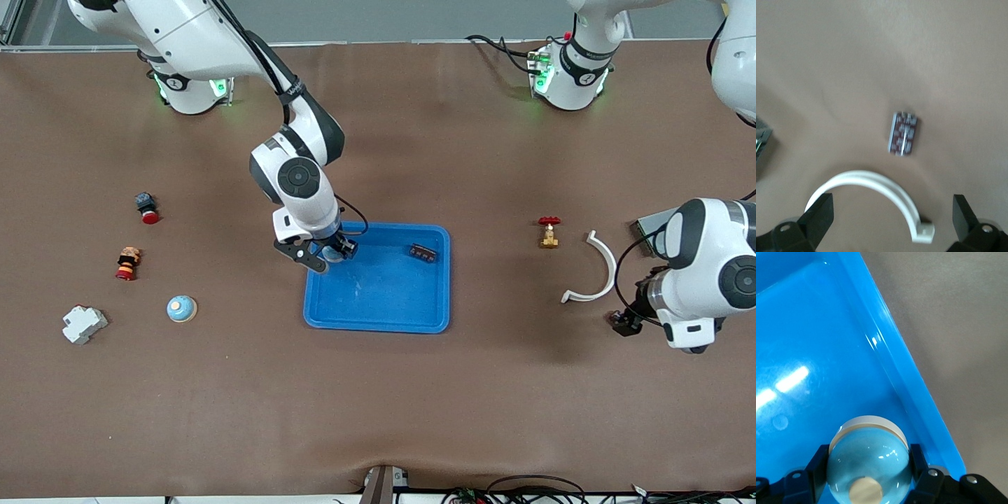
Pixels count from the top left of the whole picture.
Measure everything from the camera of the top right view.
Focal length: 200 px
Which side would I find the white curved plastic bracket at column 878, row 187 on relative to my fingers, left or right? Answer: Confirmed: left.
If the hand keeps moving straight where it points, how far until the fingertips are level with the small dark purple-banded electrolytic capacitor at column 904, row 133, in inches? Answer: Close to 2.9 in.
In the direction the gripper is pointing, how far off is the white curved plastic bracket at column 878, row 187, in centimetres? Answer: 8.8 cm or so.
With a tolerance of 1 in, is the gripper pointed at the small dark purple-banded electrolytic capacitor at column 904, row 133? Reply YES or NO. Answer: NO
